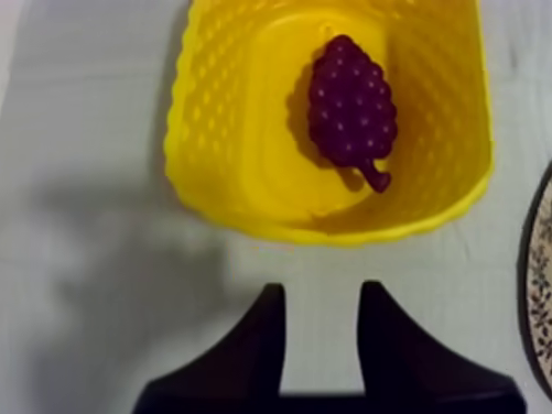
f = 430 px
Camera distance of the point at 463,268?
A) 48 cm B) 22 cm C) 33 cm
C
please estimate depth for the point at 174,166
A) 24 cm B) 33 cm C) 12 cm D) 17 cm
A
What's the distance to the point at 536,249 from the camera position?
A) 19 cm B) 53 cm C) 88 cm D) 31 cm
D
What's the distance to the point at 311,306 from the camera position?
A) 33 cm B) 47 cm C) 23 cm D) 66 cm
A
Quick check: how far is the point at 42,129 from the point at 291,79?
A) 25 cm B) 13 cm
A
